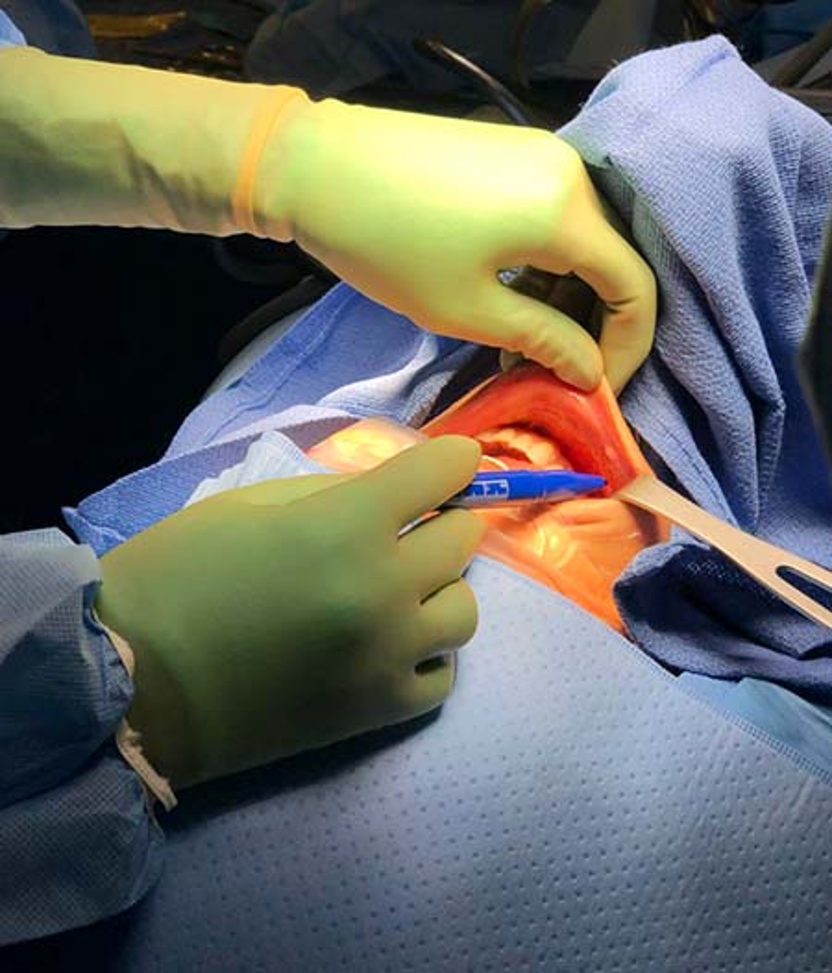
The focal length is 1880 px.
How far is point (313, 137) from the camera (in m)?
0.69
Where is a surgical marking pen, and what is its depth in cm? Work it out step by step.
Pixel: (524, 487)
Edges: (442, 504), (605, 480)
Size in pixels = √((605 − 442)² + (504 − 480)²) = 165 px
Physical size ≈ 5.8 cm
Depth = focal length × physical size / size in pixels = 1880 × 5.8 / 165 = 66.1 cm
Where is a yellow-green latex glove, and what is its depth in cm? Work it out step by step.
Pixel: (457, 228)
Edges: (272, 143), (653, 320)
Size in pixels = √((653 − 272)² + (320 − 143)²) = 420 px
Physical size ≈ 15.1 cm
Depth = focal length × physical size / size in pixels = 1880 × 15.1 / 420 = 67.6 cm
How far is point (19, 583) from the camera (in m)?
0.57
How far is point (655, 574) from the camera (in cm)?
65.8
